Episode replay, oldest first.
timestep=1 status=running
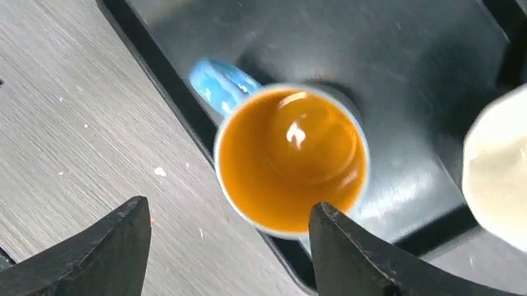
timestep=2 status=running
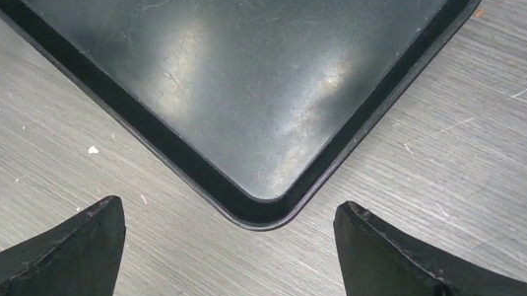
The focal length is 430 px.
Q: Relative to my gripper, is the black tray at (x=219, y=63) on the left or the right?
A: left
